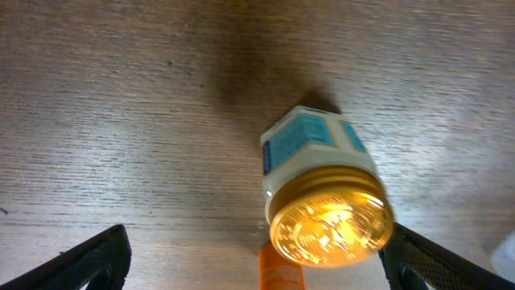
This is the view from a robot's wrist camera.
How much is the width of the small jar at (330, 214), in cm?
Roughly 3.6 cm.

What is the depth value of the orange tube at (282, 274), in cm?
The depth is 14.8 cm.

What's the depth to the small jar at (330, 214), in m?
0.076 m or so.

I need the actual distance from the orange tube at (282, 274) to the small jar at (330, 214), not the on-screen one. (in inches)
About 3.5 in.

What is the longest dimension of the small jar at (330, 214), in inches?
It comes to about 2.4 in.

